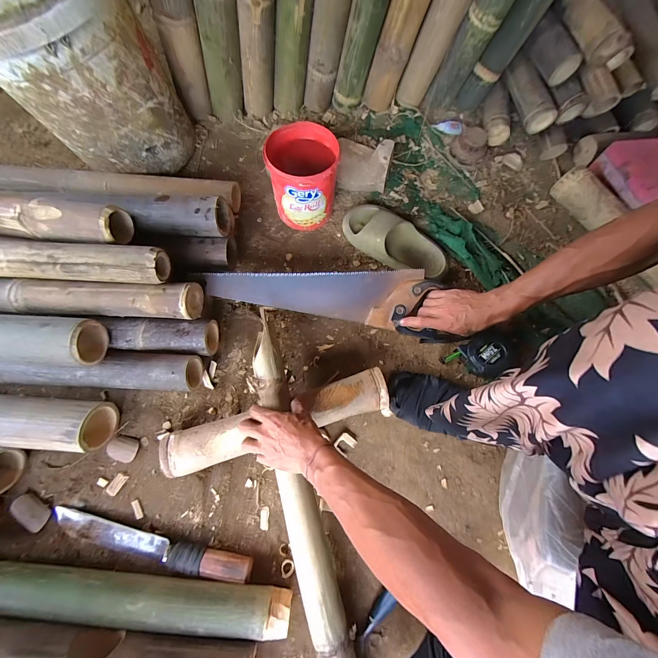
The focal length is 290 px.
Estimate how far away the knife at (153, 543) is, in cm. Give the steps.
Edge pixels: (56, 521), (249, 574)
Physical size parallel to the image plane ≈ 33.1 cm
Size in pixels = √((249 − 56)² + (574 − 521)²) = 200 px
Distance from the camera = focal length × physical size ÷ size in pixels = 290 × 33.1 ÷ 200 = 48.0 cm
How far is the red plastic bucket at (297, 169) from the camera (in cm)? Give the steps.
Edge pixels: (301, 121), (301, 231)
Physical size parallel to the image plane ≈ 23.5 cm
Size in pixels = 231 − 121 = 110 px
Distance from the camera = focal length × physical size ÷ size in pixels = 290 × 23.5 ÷ 110 = 62.0 cm
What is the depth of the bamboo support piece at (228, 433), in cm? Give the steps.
Edge pixels: (158, 460), (386, 386)
Physical size parallel to the image plane ≈ 43.2 cm
Size in pixels = √((386 − 158)² + (460 − 386)²) = 240 px
Distance from the camera = focal length × physical size ÷ size in pixels = 290 × 43.2 ÷ 240 = 52.2 cm
